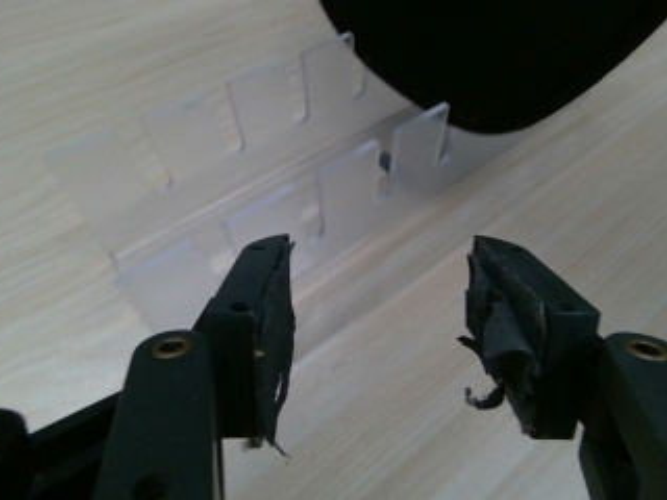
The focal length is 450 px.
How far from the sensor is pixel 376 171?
0.625ft

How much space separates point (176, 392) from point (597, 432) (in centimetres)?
6.4

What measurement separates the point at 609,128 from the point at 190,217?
0.883 feet

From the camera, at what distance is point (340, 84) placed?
0.236m

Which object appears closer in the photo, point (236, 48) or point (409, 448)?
point (409, 448)

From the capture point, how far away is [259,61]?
32.0cm

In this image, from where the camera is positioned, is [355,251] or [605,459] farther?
[355,251]

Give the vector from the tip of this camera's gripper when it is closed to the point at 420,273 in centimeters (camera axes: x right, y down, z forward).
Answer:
(3.1, 0.4, 11.3)

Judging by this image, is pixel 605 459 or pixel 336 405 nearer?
pixel 605 459

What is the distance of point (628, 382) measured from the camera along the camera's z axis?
60 millimetres

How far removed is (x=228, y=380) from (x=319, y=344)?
13.0cm

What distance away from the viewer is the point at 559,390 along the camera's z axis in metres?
0.075

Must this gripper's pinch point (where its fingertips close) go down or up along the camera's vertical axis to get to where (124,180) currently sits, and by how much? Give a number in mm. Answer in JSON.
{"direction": "up", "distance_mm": 37}

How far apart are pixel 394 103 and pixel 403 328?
143 mm

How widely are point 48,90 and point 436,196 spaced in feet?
0.841

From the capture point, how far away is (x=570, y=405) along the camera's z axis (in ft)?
0.249

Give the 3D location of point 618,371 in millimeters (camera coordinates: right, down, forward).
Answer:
(41, 17, 63)

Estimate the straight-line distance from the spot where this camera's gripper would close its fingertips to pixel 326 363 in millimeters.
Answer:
97

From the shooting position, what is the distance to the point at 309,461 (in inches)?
6.96

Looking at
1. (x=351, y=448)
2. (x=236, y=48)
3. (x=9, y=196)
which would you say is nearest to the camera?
(x=351, y=448)

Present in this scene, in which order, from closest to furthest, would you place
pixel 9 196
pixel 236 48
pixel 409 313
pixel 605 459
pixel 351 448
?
pixel 605 459 → pixel 351 448 → pixel 409 313 → pixel 9 196 → pixel 236 48

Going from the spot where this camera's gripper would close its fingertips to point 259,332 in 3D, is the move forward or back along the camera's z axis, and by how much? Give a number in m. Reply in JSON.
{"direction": "back", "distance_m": 0.037}

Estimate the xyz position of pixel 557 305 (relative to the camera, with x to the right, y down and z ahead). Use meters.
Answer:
(0.037, 0.009, 0.075)

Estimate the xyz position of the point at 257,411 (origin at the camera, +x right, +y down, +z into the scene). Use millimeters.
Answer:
(-13, 28, 77)

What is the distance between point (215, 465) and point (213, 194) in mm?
196

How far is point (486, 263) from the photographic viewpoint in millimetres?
101

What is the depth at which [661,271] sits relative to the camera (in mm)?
230
